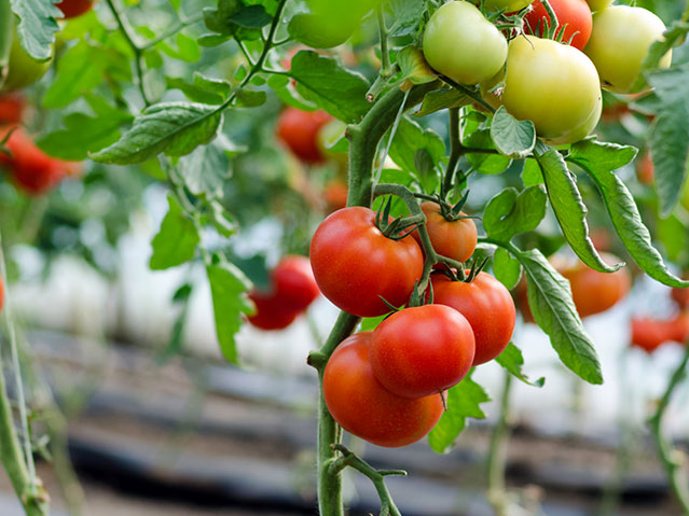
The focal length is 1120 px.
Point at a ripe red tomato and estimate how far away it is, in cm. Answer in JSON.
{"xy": [373, 399], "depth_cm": 71.7}
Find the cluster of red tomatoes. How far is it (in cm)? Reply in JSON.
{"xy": [413, 334], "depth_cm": 68.3}
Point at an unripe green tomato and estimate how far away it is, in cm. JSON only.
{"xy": [550, 86], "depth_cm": 65.8}
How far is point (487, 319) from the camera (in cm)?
72.7
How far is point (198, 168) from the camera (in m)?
0.974
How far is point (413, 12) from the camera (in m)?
0.685
